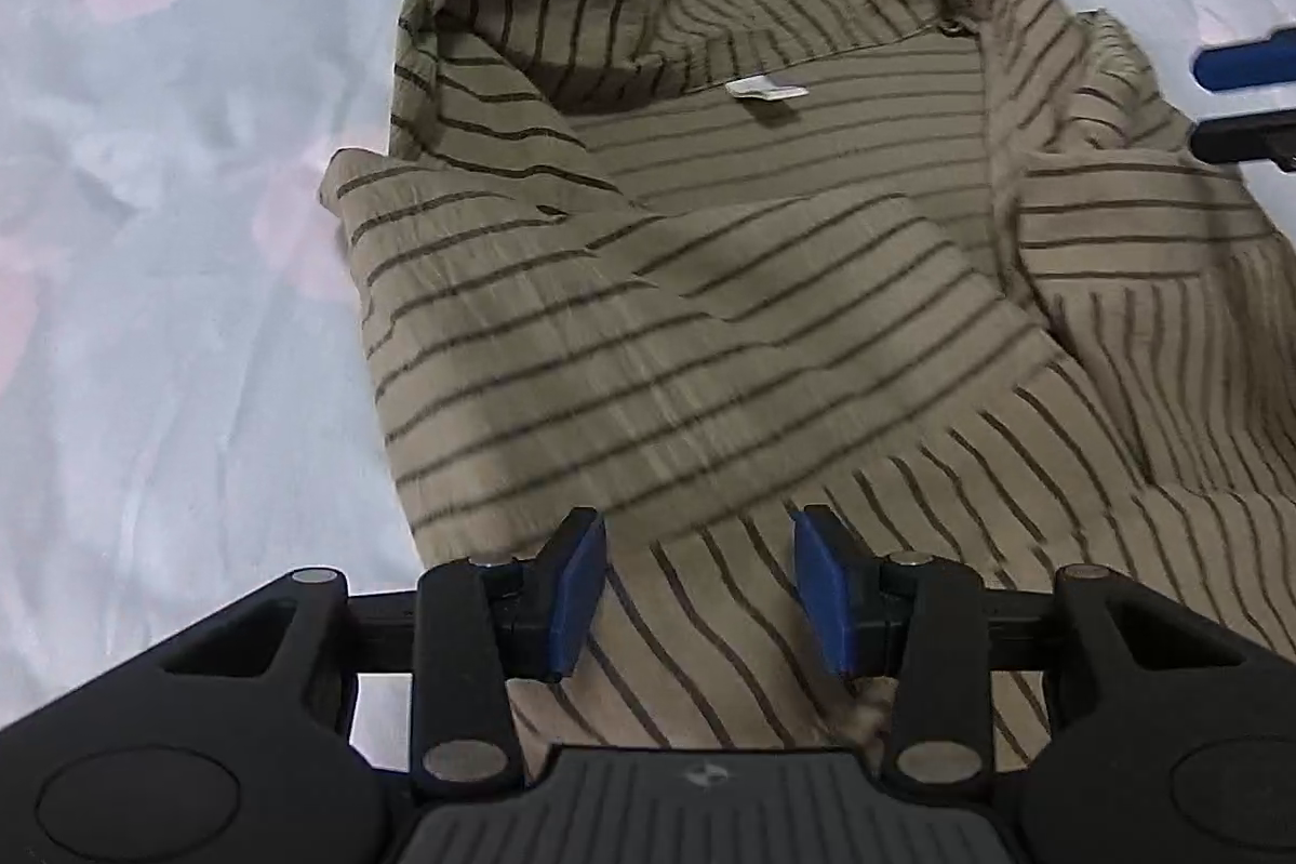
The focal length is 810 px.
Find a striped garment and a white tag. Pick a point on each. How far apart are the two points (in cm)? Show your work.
Striped garment: pixel (949, 292), depth ~ 20.2 cm
White tag: pixel (751, 88), depth ~ 23.9 cm
Gap in the image plane ~ 8.2 cm
Depth gap = 23.9 - 20.2 = 3.7 cm
Straight-line distance = sqrt(gap in the image plane**2 + depth gap**2) = sqrt(8.2**2 + 3.7**2) = 9.0 cm
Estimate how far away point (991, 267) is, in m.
0.23
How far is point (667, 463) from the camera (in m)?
0.17
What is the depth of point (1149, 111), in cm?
25.6
